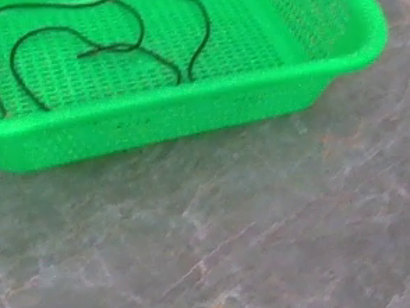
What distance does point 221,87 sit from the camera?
38.4 cm

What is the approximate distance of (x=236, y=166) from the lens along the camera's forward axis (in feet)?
1.54

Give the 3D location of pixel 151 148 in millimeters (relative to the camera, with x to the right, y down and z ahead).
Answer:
(-45, -5, 467)

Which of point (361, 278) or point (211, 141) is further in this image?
point (211, 141)

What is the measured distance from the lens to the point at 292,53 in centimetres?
55.5

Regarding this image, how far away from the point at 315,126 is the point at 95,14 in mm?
246

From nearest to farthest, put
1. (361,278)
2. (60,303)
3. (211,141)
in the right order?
(60,303), (361,278), (211,141)

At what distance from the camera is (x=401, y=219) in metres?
0.46

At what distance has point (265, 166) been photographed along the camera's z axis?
0.47 m

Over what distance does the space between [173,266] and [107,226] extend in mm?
59

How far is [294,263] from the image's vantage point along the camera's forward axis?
1.379 ft

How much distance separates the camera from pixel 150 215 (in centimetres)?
42.8

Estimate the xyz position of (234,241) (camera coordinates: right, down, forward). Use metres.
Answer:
(0.023, 0.068, 0.425)

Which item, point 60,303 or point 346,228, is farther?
point 346,228

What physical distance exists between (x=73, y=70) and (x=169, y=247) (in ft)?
0.64

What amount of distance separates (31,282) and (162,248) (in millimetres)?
96

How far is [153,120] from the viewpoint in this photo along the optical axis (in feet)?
1.36

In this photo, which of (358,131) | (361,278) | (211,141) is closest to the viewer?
(361,278)

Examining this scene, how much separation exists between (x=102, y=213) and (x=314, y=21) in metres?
0.28

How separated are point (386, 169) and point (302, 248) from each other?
0.12 m

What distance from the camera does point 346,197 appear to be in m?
0.47

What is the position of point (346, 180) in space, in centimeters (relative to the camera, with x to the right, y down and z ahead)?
(12.3, 2.3, 47.6)

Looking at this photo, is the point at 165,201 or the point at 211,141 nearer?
the point at 165,201
